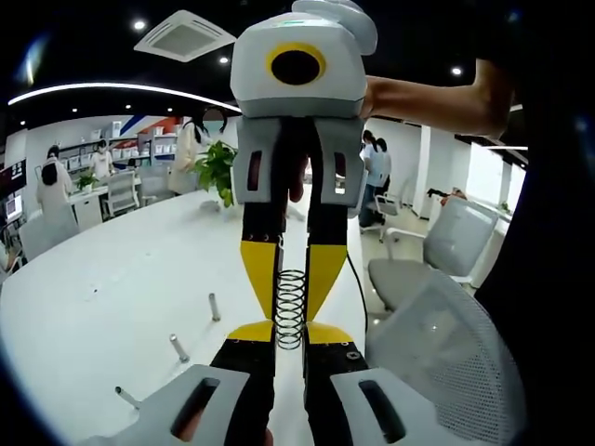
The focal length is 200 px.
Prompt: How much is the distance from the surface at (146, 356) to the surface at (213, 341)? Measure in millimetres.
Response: Looks like 123mm.

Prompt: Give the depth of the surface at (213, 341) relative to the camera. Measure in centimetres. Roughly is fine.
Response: Somewhere near 26cm.

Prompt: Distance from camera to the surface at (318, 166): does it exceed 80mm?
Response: Yes

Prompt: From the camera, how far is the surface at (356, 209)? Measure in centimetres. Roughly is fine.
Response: Approximately 11cm.

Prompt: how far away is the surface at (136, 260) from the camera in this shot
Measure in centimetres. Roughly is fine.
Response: That's 44cm.

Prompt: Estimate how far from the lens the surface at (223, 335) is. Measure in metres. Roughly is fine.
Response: Estimated at 0.28m.

